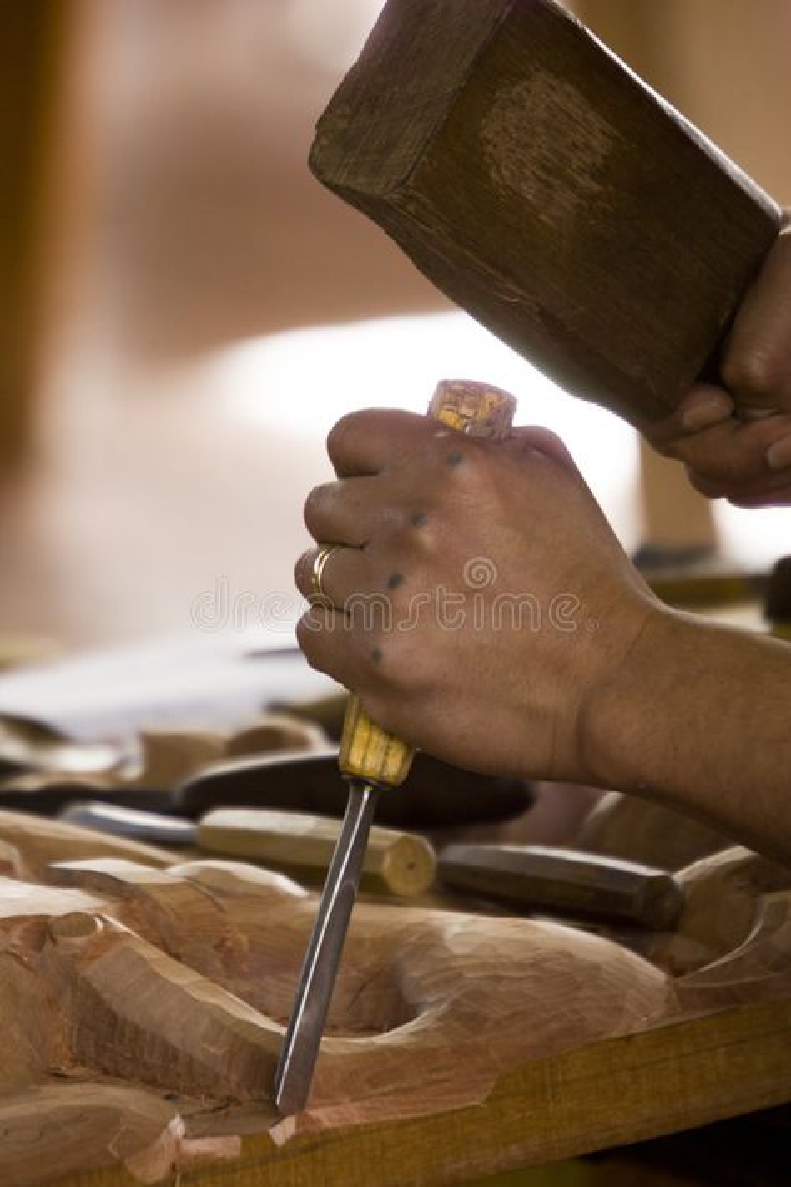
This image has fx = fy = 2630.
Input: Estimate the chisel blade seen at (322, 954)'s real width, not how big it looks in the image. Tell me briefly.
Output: 0.010 metres
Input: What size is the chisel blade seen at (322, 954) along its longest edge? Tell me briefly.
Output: Probably 0.108 metres.
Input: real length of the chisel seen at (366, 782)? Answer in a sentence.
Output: It's 0.240 metres long.
